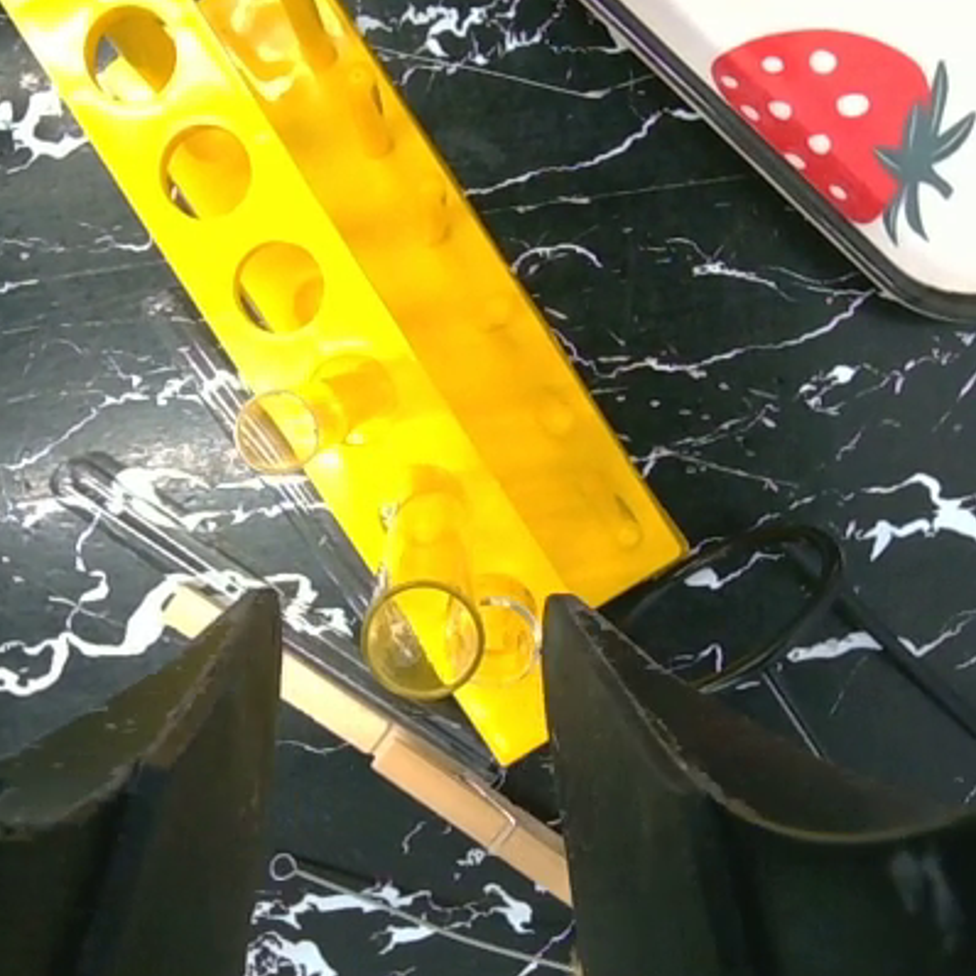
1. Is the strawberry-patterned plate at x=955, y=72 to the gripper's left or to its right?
Right.
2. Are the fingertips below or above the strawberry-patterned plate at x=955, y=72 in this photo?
Below.
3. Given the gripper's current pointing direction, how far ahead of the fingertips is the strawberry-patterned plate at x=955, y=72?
211 mm.
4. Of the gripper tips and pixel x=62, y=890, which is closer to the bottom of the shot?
Pixel x=62, y=890.
